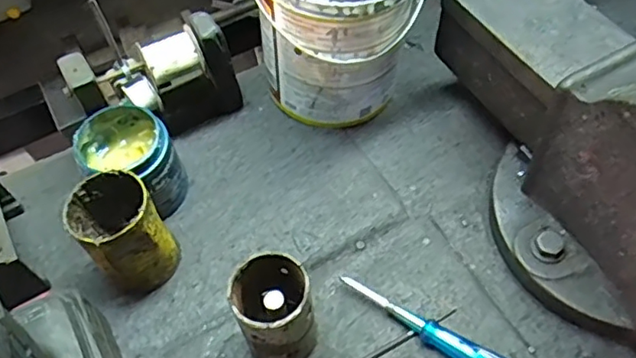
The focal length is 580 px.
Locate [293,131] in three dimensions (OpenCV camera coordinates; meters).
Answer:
(-0.030, -0.056, 0.699)

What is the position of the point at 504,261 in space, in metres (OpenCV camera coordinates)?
(0.184, 0.082, 0.577)

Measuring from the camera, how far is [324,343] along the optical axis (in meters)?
0.555

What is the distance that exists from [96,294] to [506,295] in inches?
16.10

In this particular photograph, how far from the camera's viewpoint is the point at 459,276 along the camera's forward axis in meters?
0.578

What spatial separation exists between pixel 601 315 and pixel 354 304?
222 millimetres

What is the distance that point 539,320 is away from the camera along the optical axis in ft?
1.790

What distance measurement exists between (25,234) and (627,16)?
81.3 centimetres

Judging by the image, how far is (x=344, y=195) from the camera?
2.096 feet

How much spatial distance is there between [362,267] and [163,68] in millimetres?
289

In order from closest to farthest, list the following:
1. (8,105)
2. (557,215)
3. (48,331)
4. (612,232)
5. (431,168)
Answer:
(48,331), (612,232), (557,215), (431,168), (8,105)

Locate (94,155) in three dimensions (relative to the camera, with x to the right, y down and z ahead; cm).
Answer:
(-23.8, -2.5, 61.9)

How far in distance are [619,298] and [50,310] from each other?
1.559ft

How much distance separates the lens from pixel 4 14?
2208mm

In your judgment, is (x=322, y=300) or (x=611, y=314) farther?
(x=322, y=300)

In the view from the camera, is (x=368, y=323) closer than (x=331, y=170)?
Yes

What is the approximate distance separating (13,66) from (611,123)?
194.3 centimetres

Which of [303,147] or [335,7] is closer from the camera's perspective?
[335,7]

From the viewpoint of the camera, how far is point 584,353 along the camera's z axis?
0.524 meters

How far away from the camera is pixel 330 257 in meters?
0.604

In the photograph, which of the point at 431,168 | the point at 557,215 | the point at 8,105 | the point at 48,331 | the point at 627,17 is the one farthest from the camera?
the point at 8,105

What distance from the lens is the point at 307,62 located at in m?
0.606

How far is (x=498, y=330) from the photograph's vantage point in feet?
1.783
